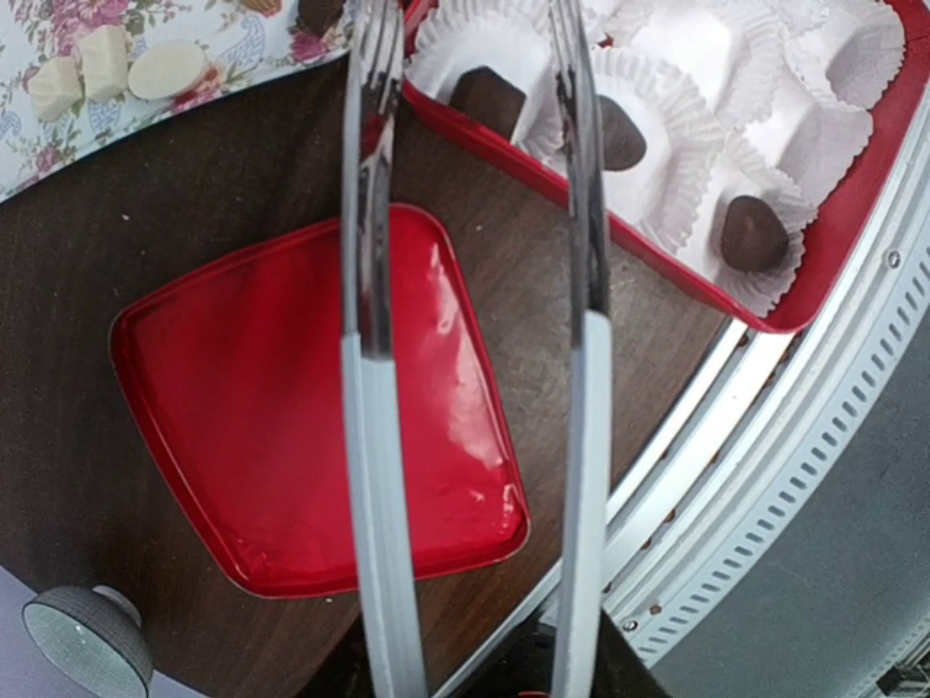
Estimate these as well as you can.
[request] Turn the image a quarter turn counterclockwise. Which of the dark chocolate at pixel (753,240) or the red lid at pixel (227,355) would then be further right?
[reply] the red lid
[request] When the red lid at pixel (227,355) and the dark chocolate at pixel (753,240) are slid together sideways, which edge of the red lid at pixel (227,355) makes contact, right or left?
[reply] right
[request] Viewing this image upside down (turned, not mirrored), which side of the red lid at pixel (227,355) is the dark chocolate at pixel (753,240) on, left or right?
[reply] left
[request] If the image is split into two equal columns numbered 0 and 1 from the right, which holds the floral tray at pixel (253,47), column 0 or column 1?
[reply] column 1
